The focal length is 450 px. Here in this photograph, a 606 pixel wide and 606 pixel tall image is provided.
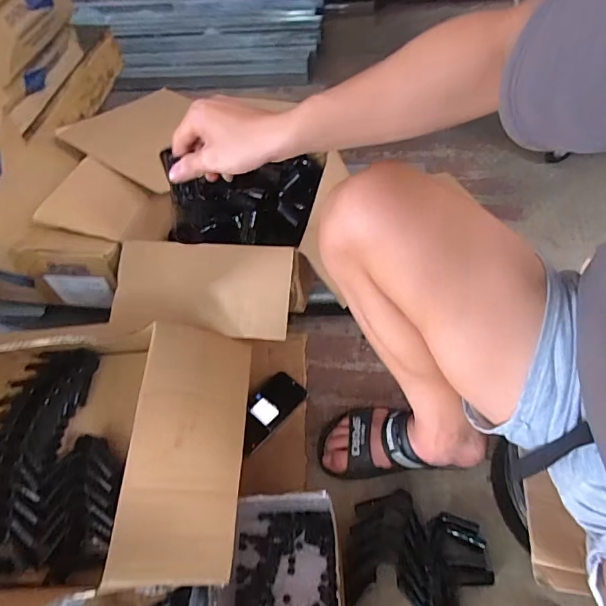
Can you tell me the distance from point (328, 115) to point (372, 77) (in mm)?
51

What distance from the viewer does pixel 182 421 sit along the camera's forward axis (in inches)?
22.63

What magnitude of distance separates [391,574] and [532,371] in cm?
35.9

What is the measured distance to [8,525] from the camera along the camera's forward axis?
61.4 centimetres

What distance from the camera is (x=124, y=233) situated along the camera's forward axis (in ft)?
2.467

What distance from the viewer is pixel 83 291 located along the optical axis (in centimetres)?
76.5

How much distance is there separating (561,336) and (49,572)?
2.184 feet

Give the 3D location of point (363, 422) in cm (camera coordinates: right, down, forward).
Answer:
(9.4, 18.2, 69.0)

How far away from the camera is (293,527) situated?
2.148ft

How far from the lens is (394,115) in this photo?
0.426m

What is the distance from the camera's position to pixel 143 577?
0.491 meters

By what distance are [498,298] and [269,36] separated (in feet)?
4.667

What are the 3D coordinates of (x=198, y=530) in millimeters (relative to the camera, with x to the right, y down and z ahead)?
(-121, 264, 533)

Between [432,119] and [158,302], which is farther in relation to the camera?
[158,302]

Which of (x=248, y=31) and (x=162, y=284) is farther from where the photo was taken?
(x=248, y=31)

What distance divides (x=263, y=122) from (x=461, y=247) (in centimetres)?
22.5

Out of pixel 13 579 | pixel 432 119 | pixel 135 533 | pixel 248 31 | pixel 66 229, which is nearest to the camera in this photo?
pixel 432 119

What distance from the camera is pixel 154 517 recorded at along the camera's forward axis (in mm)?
523

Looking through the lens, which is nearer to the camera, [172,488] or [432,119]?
[432,119]

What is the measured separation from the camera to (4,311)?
84.5 cm

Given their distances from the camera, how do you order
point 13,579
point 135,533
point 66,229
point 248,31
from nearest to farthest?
point 135,533, point 13,579, point 66,229, point 248,31

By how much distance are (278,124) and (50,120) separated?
0.870 m

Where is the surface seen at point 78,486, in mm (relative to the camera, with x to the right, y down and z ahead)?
(-289, 237, 600)
